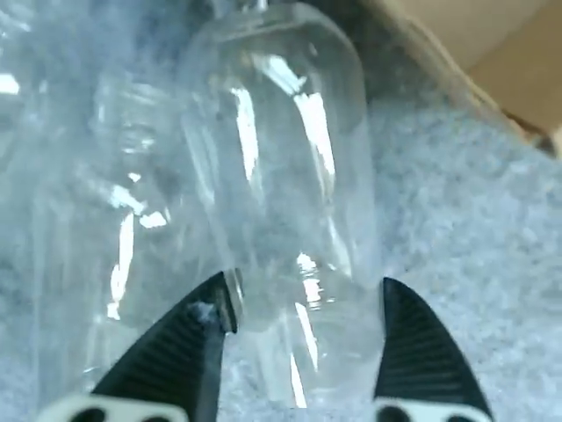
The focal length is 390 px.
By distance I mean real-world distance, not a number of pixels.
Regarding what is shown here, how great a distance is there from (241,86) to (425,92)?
5.0cm

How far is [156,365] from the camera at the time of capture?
0.087 m

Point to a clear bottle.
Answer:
(282, 150)

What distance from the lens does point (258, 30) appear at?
4.04 inches

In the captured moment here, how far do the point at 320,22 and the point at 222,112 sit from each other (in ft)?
0.115

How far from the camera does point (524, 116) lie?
7.3cm

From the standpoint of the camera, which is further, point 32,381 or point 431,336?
point 32,381

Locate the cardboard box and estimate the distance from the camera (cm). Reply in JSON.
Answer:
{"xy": [509, 43], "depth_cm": 9.8}

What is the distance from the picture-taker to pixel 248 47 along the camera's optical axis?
10.4 cm

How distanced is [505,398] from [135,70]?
17.1cm

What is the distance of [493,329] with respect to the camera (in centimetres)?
13.8

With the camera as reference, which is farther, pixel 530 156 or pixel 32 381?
pixel 32 381

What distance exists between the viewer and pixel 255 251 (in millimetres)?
129

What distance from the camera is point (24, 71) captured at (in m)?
0.109

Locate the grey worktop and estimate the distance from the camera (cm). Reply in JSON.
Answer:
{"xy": [473, 229], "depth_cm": 12.2}

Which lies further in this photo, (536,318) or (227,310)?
(536,318)

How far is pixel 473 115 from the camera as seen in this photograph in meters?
0.109

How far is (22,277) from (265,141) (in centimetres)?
9.8

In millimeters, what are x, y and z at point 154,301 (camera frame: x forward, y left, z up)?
(139, 48, -32)

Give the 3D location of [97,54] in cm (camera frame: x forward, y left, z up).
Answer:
(10.6, 5.2, 4.2)
